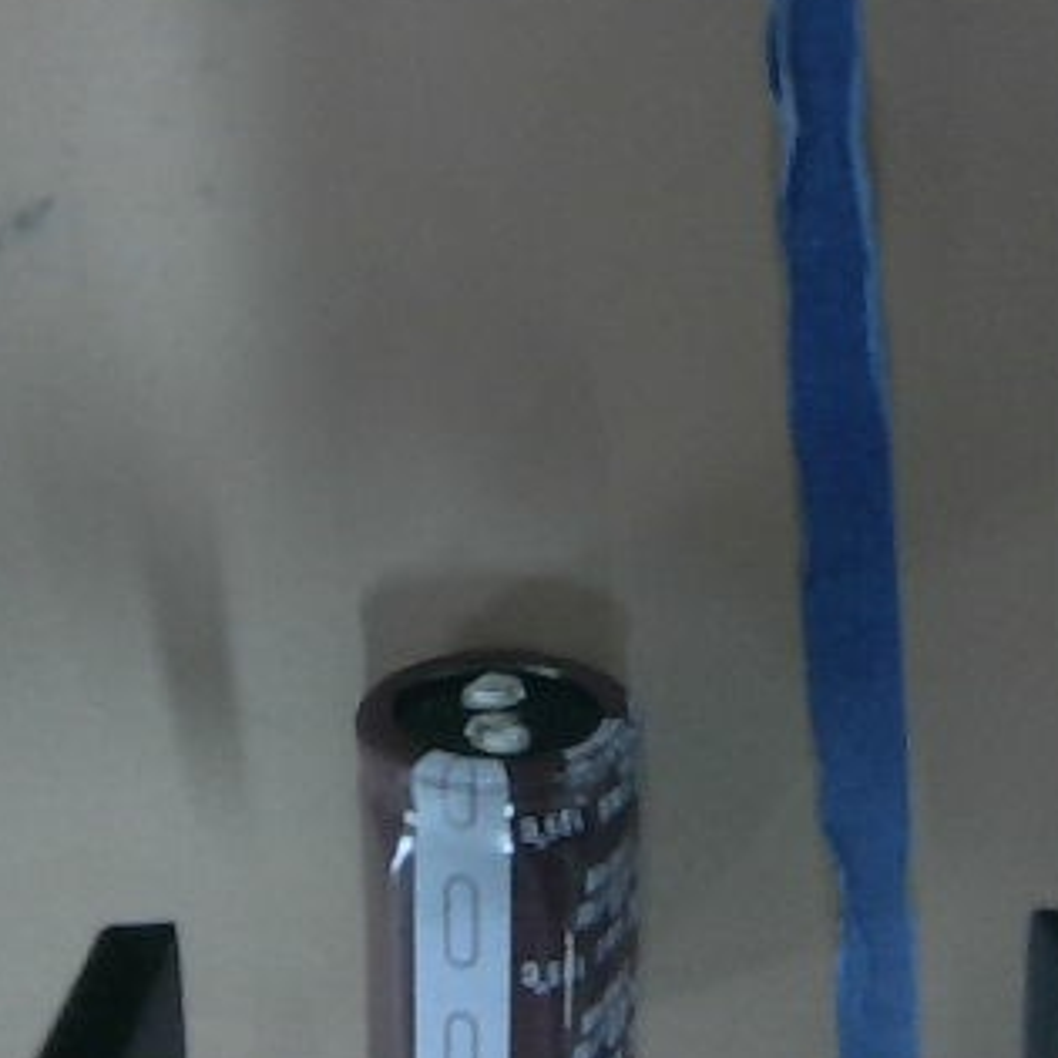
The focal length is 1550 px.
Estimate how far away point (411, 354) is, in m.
0.169
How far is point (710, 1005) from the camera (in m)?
0.191
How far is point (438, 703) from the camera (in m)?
0.168
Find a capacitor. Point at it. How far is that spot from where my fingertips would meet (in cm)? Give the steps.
Where the fingertips would meet: at (592, 969), depth ≈ 16.0 cm
Capacitor: at (498, 757), depth ≈ 15.5 cm
Ahead = object depth − fingertip depth = 15.5 − 16.0 = -0.5 cm
Right of the fingertips ≈ -1.0 cm
Down from the fingertips ≈ -2.3 cm
Distance = √(ahead² + right² + down²) = √((-0.5)² + (-1.0)² + (-2.3)²) = 2.6 cm
